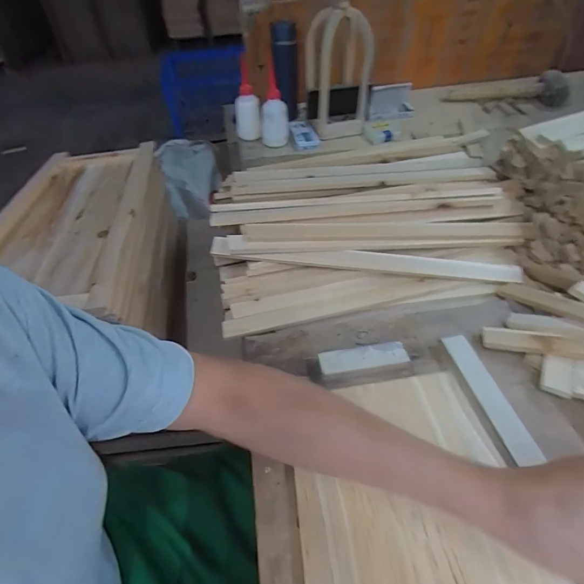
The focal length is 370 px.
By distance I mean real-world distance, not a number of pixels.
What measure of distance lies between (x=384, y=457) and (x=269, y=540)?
0.152 m

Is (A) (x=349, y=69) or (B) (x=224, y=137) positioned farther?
(B) (x=224, y=137)

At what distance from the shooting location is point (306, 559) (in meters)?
0.318

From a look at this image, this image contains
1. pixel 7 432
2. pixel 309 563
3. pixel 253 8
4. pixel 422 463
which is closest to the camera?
pixel 7 432

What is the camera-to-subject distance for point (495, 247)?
57.6cm

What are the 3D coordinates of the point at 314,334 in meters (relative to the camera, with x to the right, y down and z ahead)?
(0.031, 0.057, 0.490)

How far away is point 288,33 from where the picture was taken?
891 millimetres

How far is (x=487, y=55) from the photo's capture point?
3.512 ft

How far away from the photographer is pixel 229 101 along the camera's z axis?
2094 millimetres

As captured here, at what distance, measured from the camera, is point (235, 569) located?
39.9cm

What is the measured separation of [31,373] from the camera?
0.211 meters

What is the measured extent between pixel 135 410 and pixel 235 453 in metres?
0.290

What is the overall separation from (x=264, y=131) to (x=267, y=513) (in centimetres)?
81.9

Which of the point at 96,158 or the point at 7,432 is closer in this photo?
the point at 7,432

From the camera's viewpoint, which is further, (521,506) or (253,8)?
(253,8)

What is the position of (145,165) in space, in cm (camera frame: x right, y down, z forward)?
(-28.5, -24.6, 71.1)

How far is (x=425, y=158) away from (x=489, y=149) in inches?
10.90

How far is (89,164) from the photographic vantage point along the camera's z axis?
72.1 cm

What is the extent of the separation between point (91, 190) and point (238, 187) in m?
0.286

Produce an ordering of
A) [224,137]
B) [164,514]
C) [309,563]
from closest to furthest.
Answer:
[309,563] < [164,514] < [224,137]

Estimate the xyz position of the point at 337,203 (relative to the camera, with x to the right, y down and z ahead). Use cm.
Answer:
(7.1, -13.9, 57.1)

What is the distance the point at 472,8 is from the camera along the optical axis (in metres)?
0.958

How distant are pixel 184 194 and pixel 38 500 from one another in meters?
1.173
